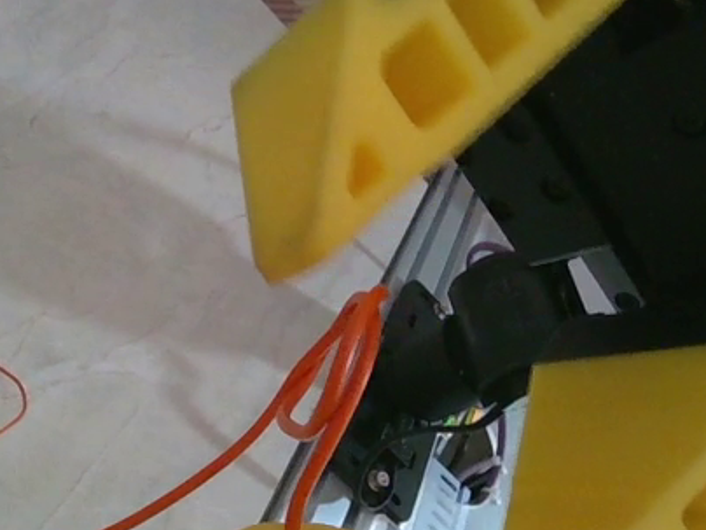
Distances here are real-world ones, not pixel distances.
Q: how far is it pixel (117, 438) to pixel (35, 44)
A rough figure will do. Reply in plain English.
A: Roughly 25 centimetres in a straight line.
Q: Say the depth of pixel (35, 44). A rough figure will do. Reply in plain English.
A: Looks like 42 centimetres.
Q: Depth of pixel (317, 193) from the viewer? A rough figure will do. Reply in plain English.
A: The camera is 8 centimetres from pixel (317, 193).
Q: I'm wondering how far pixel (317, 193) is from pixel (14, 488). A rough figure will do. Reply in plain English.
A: Around 27 centimetres.
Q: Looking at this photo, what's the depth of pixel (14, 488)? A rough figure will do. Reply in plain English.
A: About 28 centimetres from the camera.
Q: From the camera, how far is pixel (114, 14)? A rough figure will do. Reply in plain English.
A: Estimated at 48 centimetres.
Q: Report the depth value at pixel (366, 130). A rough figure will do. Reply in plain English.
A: Pixel (366, 130) sits about 8 centimetres away.
